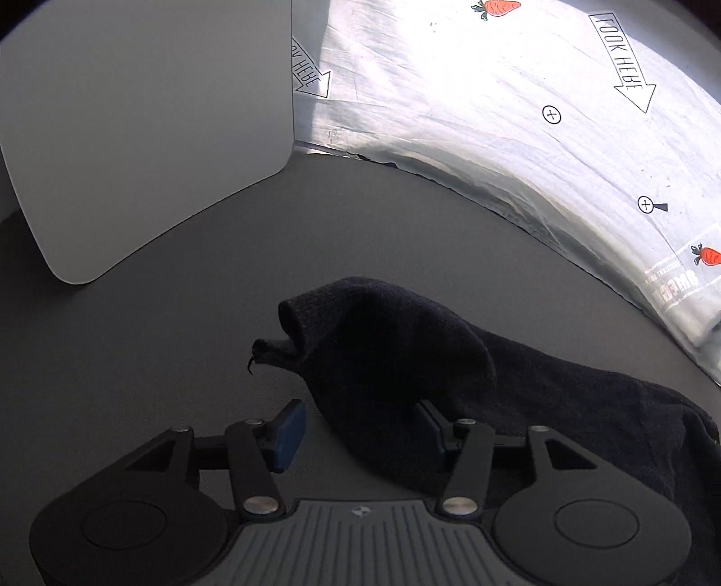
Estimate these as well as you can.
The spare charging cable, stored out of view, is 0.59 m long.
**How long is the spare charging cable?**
0.59 m

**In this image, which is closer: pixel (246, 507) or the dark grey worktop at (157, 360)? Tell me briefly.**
That would be pixel (246, 507).

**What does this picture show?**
A robot gripper is over a dark grey surface with a piece of dark fabric on it, beside a grey panel with a rounded corner and a white sheet printed with carrots and arrows.

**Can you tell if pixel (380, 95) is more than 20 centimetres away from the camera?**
yes

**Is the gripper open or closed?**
The gripper is open, with its fingers apart.

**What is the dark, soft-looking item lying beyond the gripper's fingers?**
It is a piece of dark fabric.

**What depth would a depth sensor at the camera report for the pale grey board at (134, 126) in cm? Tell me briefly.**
I'd estimate 23.7 centimetres.

